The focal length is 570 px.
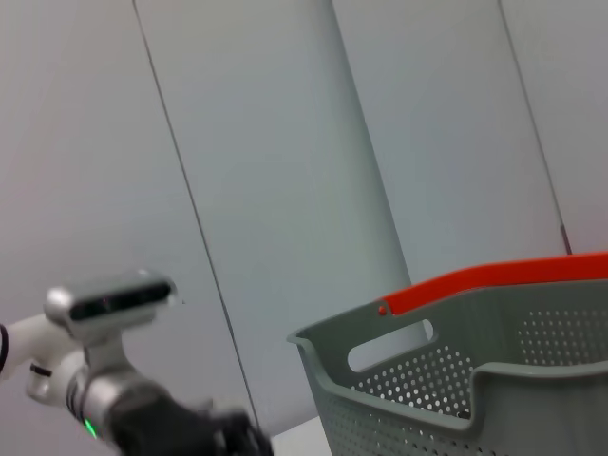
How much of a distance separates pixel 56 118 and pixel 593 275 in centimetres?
71.3

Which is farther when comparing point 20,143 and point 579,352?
point 20,143

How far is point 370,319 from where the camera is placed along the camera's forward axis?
62.1 cm

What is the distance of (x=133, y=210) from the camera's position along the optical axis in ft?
2.790

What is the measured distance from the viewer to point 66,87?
0.833 m

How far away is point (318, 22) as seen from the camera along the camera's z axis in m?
1.002

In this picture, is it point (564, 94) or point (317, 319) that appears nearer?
point (564, 94)

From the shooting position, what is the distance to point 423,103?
0.805 meters

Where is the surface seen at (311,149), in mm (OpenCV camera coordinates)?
(2, -137, 973)

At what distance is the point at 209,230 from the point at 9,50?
0.372 meters

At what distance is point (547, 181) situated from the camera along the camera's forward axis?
62.2 cm

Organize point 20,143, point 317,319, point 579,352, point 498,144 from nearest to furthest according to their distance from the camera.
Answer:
point 579,352 < point 498,144 < point 20,143 < point 317,319

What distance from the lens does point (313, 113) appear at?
980 mm

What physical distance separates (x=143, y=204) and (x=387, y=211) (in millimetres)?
414

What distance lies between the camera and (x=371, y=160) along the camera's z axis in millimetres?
1014

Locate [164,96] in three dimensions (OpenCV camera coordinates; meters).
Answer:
(-0.222, -0.206, 0.887)

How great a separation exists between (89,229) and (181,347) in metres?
0.217

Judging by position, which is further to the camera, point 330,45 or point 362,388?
point 330,45

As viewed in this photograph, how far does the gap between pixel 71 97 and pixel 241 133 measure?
0.830 feet

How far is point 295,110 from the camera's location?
3.180 feet

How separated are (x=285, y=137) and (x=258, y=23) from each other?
19.4 centimetres

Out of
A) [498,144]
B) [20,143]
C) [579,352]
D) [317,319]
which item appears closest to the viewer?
[579,352]

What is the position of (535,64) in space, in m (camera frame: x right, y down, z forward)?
(0.232, -0.171, 0.598)
